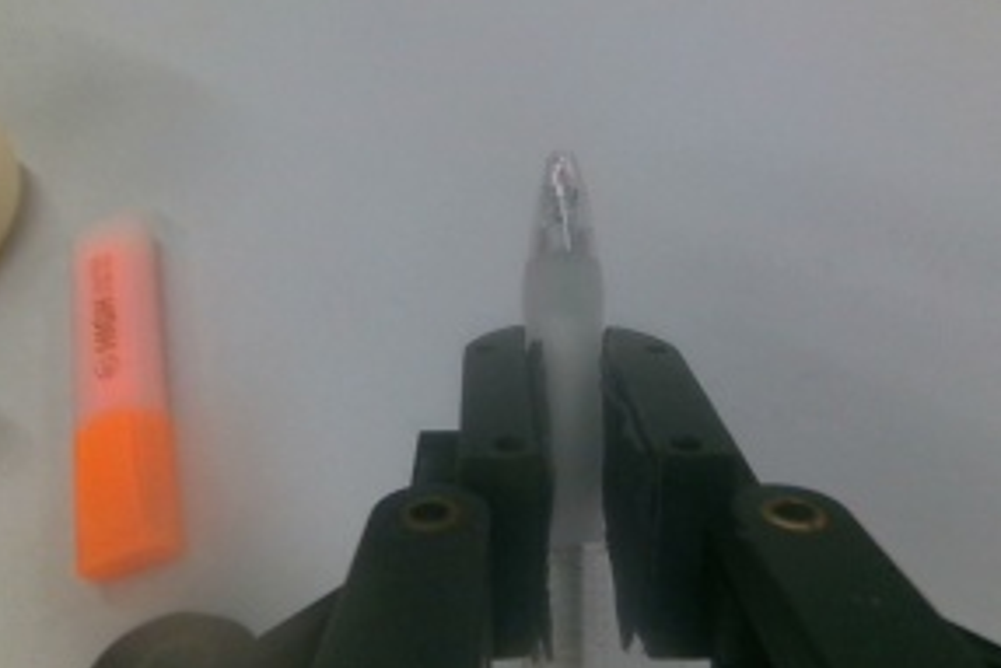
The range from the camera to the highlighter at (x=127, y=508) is 19 centimeters.
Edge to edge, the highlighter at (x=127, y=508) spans 2 centimeters.
